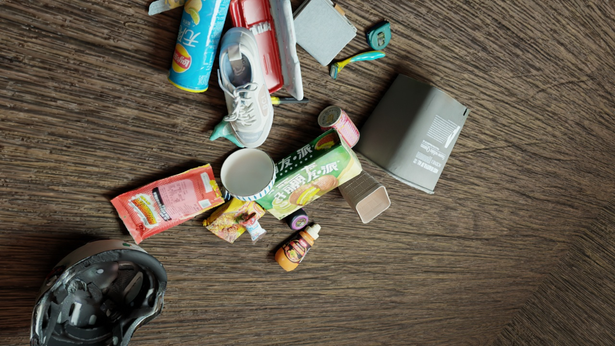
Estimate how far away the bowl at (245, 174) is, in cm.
94.9
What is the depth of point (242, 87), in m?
0.760
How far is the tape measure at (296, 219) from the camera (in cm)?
113.6
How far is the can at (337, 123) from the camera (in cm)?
101.5
